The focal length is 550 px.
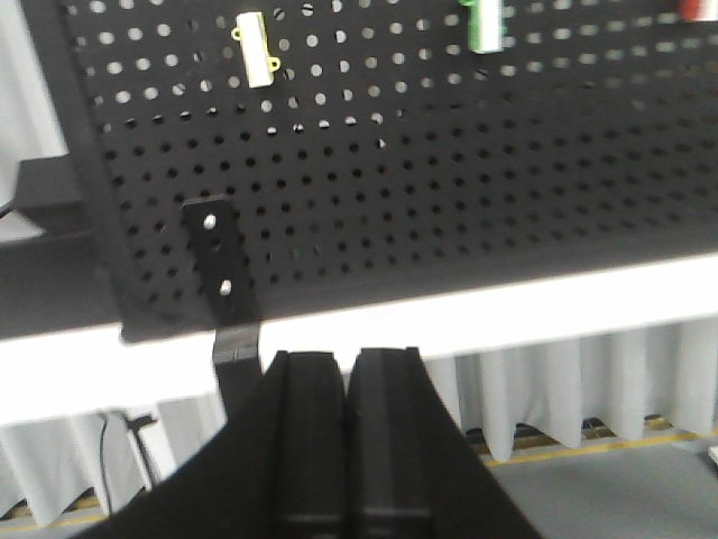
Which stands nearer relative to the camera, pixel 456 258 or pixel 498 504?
pixel 498 504

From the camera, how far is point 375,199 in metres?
0.35

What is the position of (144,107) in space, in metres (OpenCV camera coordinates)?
(-0.114, -0.078, 0.316)

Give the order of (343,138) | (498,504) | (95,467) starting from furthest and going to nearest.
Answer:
(95,467) → (343,138) → (498,504)

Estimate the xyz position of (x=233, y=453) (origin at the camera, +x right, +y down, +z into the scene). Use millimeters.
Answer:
(-15, 29, 76)

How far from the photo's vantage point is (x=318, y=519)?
7.0cm

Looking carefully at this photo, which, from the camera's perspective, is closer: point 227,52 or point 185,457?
point 227,52

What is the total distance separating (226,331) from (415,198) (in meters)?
0.15

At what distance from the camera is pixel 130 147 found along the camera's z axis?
32.4 centimetres

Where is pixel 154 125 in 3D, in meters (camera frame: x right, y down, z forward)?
(-0.110, -0.069, 0.320)

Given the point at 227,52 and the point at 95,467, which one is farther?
the point at 95,467

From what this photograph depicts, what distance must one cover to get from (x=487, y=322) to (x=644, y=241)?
0.393 ft

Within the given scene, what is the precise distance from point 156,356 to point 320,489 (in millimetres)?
318

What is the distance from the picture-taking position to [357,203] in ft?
1.14

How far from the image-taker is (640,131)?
34.3cm

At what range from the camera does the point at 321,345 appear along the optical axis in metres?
0.36

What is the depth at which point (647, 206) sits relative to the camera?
14.30 inches

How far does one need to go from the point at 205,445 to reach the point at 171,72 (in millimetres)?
273

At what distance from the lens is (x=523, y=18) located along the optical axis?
0.31 m

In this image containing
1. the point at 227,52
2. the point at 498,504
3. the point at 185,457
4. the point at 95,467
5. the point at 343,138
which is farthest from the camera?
the point at 95,467

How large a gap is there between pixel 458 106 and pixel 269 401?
275 mm

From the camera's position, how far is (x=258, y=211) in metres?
0.35

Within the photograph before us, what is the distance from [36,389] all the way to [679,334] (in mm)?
1280
